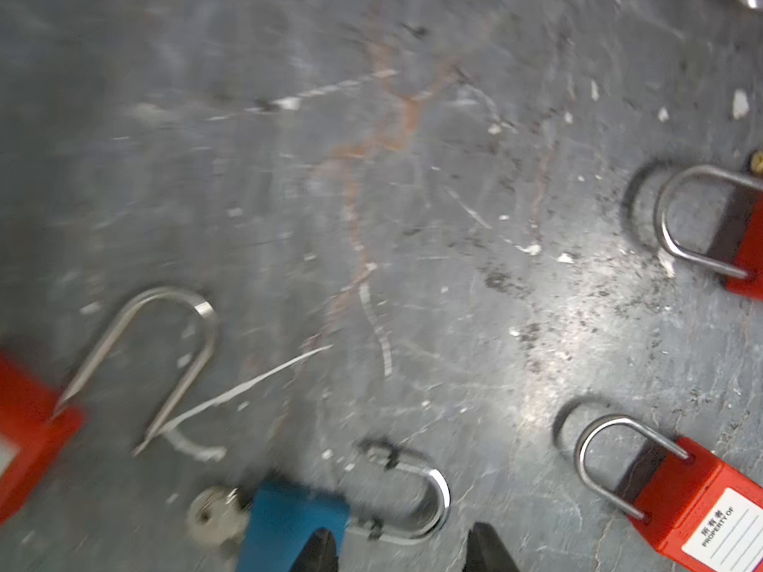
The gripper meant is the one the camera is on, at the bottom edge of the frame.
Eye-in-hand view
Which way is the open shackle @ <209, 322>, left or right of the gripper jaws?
Left
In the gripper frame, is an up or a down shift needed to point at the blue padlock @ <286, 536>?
Down
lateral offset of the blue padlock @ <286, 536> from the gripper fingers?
Left: 0.039 m
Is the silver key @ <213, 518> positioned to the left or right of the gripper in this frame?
Left
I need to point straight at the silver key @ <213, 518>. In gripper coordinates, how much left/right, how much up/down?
Left: 0.067 m, down: 0.042 m
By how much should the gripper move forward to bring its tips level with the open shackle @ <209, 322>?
0.069 m
